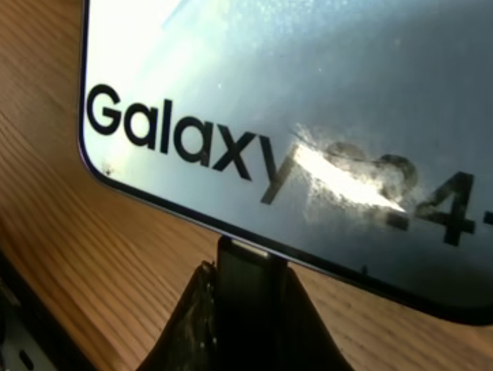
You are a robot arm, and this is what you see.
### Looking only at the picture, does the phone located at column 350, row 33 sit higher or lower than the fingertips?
higher

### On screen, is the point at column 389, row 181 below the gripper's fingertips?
no

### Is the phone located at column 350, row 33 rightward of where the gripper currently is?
yes

